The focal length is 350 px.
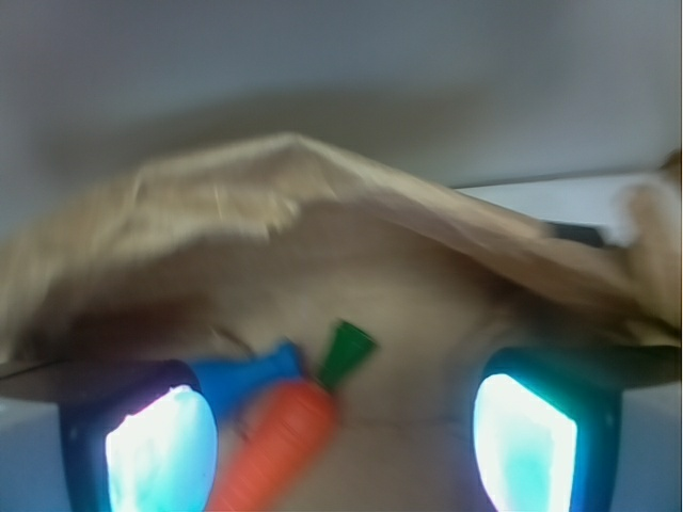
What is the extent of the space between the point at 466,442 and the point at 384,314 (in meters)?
0.07

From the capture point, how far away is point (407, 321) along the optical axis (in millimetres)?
164

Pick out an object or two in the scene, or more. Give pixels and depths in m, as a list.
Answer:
- carrot (283, 438): 0.144 m

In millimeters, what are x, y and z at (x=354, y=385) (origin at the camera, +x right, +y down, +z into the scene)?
(14, 58, 163)

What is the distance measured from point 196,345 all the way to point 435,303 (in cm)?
11.4

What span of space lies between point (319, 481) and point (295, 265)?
0.331 ft

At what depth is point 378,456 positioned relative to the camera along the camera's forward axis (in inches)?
6.28

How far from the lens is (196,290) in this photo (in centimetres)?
16.5

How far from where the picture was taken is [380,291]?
0.17 m

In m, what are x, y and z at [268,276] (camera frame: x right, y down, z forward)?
(-0.026, 0.007, 0.166)

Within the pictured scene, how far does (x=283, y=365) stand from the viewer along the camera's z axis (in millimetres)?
151

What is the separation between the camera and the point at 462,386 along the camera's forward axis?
0.16 metres

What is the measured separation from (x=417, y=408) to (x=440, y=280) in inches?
2.38

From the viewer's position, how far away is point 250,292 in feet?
0.55

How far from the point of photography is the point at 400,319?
16.4cm
